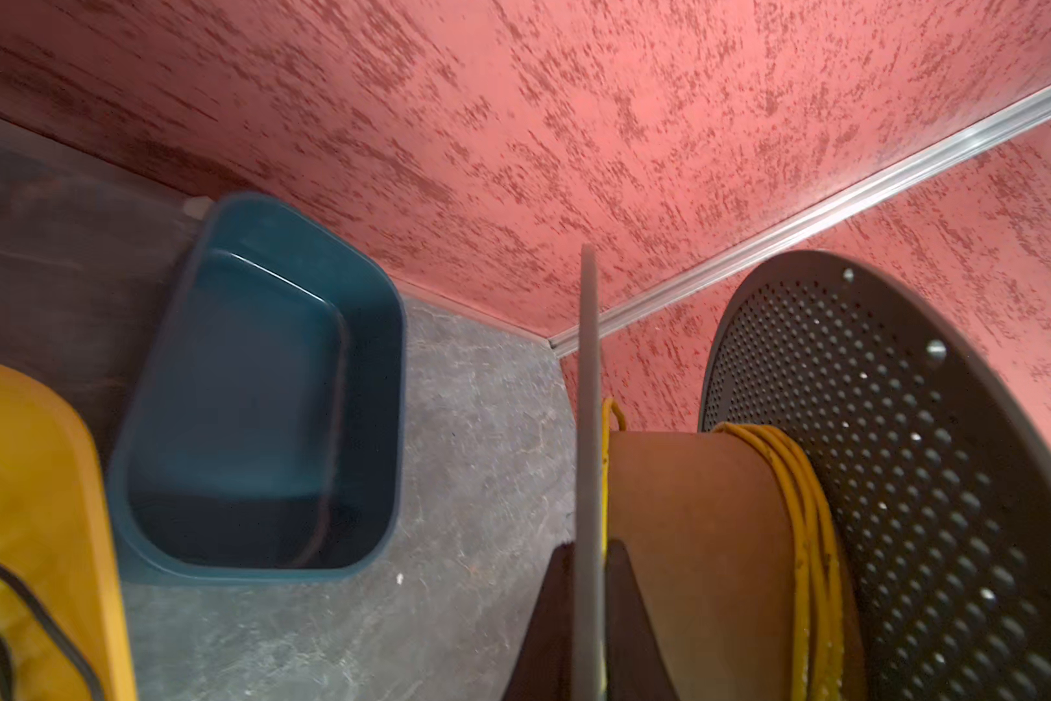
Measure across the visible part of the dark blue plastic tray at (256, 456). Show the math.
Real size ≈ 17.0 cm
Opposite edges: (137, 385), (402, 395)
Apparent size = √((402 − 137)² + (395 − 385)²) = 265 px
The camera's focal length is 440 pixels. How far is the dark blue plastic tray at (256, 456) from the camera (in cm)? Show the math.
Depth = focal length × real size ÷ apparent size = 440 × 17.0 ÷ 265 = 28.2 cm
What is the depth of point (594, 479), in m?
0.077
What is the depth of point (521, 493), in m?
0.586
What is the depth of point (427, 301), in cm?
58.5
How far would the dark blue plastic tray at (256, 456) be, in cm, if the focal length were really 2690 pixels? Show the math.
Depth = focal length × real size ÷ apparent size = 2690 × 17.0 ÷ 265 = 172.6 cm
